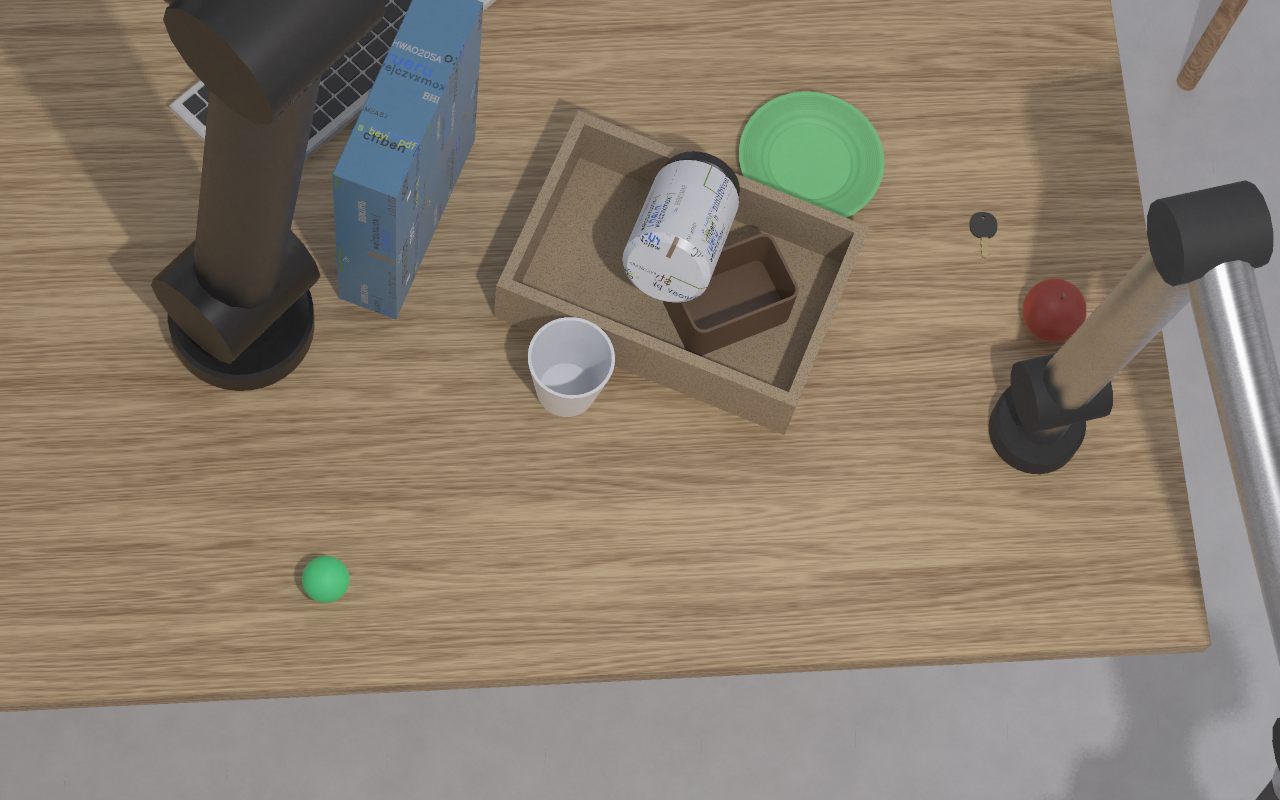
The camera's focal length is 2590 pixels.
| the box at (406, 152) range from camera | 7.3 feet. |
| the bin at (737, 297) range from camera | 8.2 feet. |
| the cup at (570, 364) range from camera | 8.1 feet. |
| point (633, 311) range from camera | 8.2 feet. |
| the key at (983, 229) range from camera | 8.4 feet. |
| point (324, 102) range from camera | 8.3 feet. |
